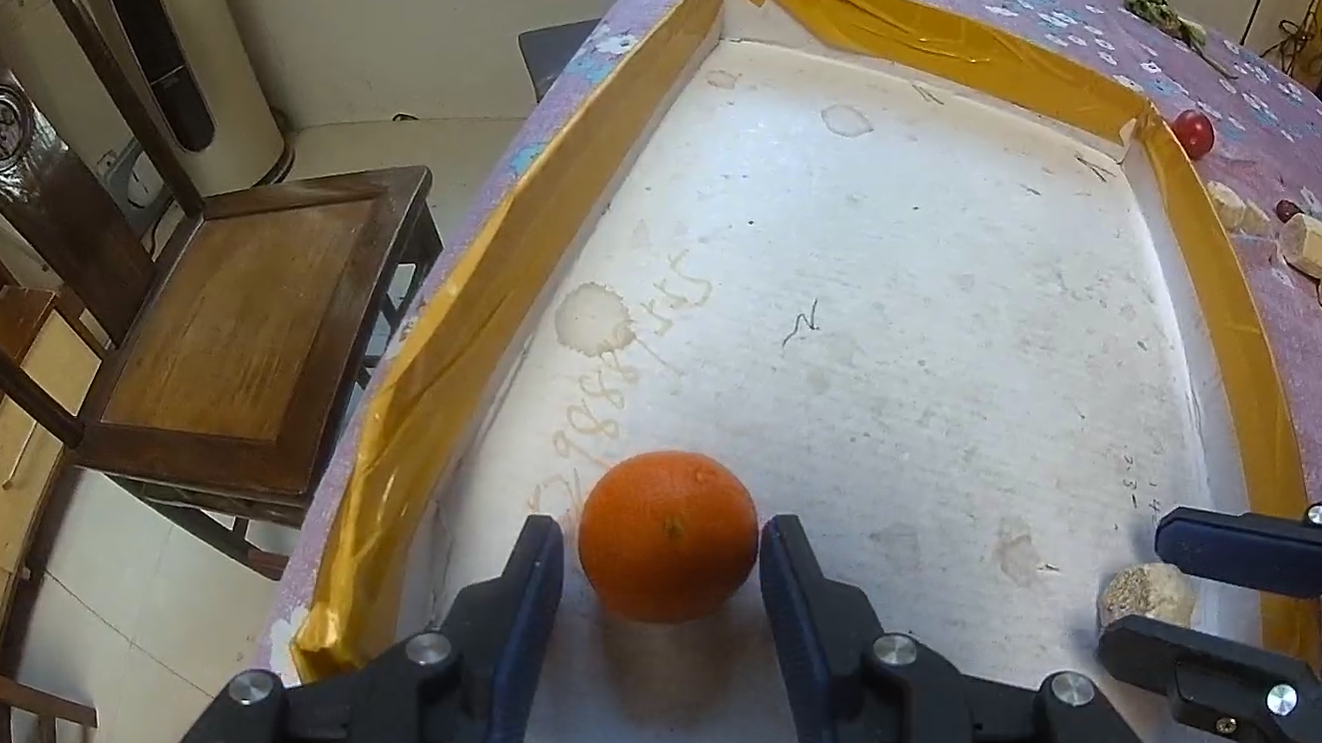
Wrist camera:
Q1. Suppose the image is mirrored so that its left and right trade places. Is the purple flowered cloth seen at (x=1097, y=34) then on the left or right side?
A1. left

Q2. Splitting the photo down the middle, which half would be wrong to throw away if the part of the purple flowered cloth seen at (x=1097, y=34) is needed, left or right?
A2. right

